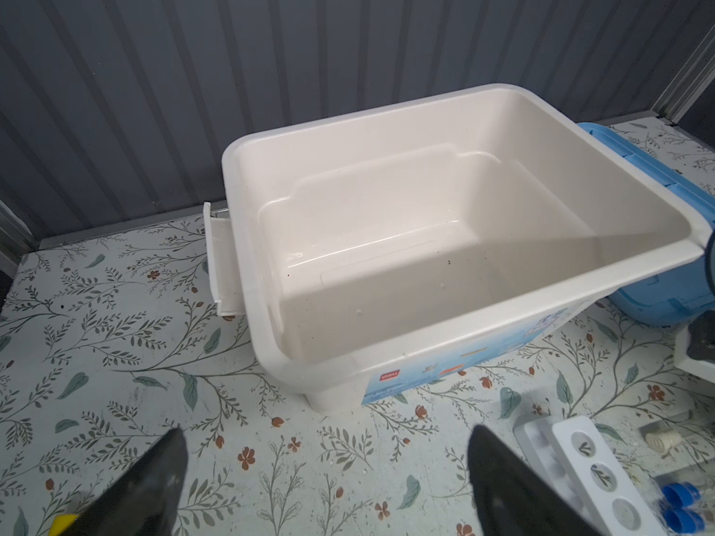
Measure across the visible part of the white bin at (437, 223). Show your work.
True span ~ 34.5 cm
Opposite edges: (214, 297), (637, 169)
Span in the image = sqrt((637 - 214)**2 + (297 - 169)**2) = 442 px
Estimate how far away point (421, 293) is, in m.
0.397
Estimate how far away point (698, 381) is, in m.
0.329
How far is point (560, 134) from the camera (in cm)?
30.6
